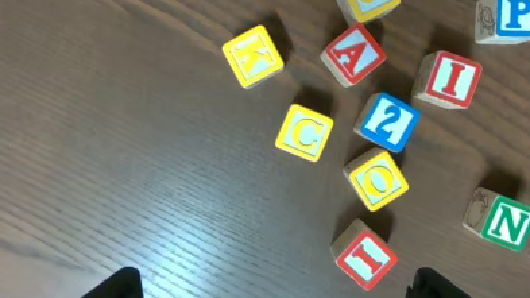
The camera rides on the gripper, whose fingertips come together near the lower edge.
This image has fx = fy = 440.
The sideways correction needed to align the end effector with the blue-lettered cube at column 390, row 117 is 7.5 centimetres right.
Along the tool axis, the yellow block at column 251, row 53 sits beyond the tool tip by 20.0 centimetres.
Measured left/right from the fingertips, the yellow block at column 251, row 53 sits 1.2 centimetres left.
The fingertips would draw level with the blue-lettered cube at column 390, row 117 after a forward move of 18.4 centimetres.
